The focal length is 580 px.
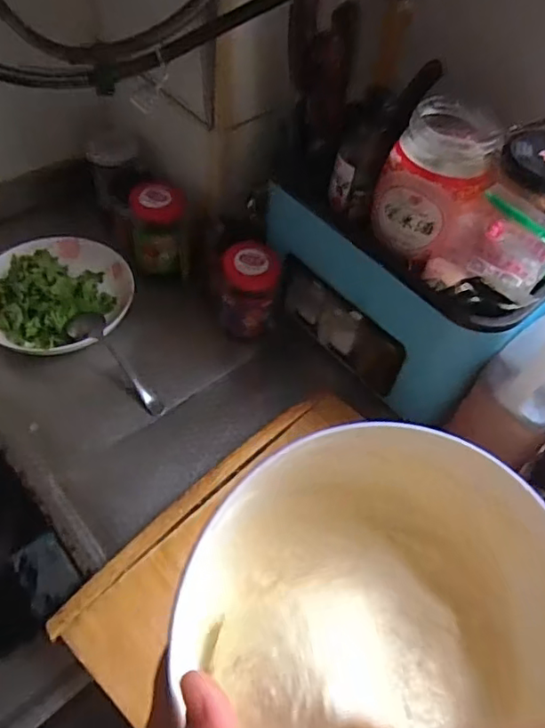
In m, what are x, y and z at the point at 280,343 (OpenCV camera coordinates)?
(0.012, -0.031, 0.892)

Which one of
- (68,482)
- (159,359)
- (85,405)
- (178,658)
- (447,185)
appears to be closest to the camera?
(178,658)

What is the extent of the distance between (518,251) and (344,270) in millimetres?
176

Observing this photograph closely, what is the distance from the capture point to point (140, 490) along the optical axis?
23.08 inches

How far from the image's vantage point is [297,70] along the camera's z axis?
1.866ft

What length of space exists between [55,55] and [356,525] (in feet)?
1.982

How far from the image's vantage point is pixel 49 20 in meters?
0.718

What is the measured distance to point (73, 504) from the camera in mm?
577

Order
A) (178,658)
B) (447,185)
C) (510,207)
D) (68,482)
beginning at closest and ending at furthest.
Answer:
(178,658) < (510,207) < (447,185) < (68,482)

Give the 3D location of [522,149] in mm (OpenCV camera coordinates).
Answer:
(214, -183, 498)

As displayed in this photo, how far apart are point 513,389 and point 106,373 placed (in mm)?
446

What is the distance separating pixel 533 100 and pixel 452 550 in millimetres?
573

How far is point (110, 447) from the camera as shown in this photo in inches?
24.64

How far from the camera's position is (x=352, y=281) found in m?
0.621

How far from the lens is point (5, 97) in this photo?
74.5cm

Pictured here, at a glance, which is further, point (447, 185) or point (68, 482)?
point (68, 482)

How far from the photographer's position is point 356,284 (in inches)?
24.39

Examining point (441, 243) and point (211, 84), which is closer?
point (441, 243)

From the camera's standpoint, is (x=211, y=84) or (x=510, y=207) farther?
(x=211, y=84)

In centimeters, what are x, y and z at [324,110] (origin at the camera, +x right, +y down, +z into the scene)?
(5.3, -26.1, 60.0)

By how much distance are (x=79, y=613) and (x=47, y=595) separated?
45 mm

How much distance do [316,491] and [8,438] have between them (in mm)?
455

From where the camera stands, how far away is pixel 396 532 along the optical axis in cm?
28.9
